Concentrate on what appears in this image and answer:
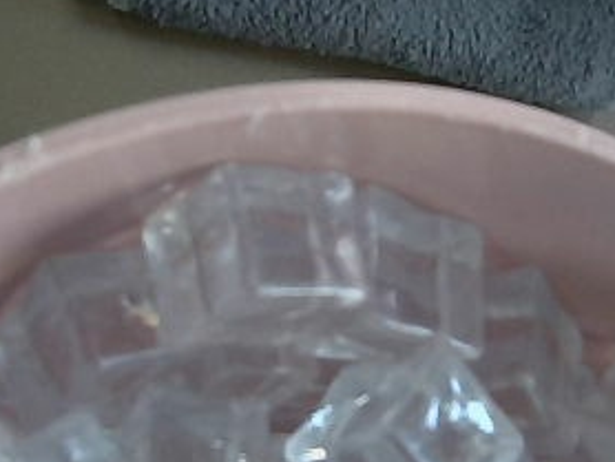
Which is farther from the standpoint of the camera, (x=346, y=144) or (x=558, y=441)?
(x=558, y=441)

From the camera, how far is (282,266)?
142 millimetres

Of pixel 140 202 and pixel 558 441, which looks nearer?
pixel 140 202

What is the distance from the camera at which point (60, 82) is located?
209mm

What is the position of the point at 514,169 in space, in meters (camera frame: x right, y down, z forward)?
(0.028, -0.008, 0.139)

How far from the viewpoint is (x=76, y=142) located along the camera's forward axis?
10.9 cm

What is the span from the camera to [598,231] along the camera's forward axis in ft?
0.494

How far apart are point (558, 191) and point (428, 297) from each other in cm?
2.5

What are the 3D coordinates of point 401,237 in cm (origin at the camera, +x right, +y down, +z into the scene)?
(1.4, 0.1, 15.0)

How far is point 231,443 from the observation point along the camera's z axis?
148 mm

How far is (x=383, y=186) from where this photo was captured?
0.146 metres

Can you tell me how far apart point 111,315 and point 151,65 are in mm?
85

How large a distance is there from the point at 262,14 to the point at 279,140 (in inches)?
3.57

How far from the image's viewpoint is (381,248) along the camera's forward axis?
0.487ft

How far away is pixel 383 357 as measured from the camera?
0.493ft

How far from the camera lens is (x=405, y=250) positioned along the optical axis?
151 millimetres

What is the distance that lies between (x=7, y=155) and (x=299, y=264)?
49 mm

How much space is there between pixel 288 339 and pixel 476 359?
0.031m

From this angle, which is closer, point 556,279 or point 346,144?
point 346,144

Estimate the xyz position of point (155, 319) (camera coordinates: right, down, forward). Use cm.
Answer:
(-2.1, 1.2, 14.4)
